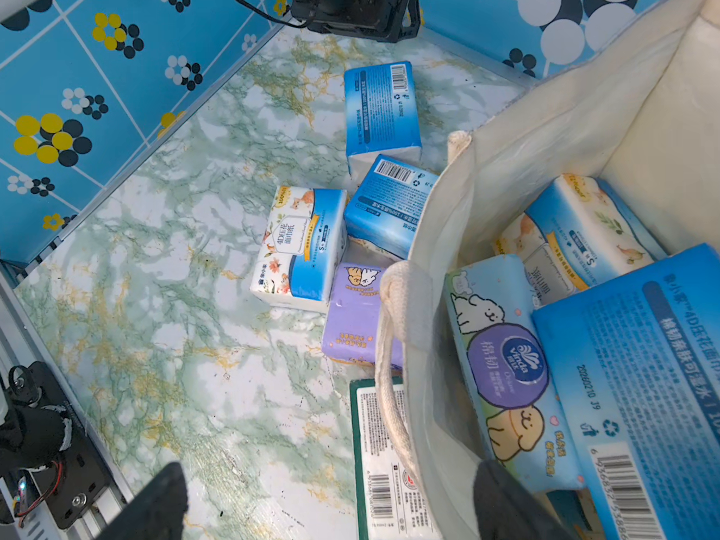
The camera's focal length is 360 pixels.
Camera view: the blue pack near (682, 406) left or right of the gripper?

Right.

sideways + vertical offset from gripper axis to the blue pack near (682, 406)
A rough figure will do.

Right: 0.17 metres; down: 0.04 metres.

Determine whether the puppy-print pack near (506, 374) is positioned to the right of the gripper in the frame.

Yes.

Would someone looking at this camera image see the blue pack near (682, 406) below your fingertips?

No.

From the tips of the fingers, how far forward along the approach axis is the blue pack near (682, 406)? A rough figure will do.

Roughly 0.07 metres.

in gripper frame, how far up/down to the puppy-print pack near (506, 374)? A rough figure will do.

Down: 0.08 metres.

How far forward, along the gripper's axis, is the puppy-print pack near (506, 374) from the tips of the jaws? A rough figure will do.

Roughly 0.13 metres.

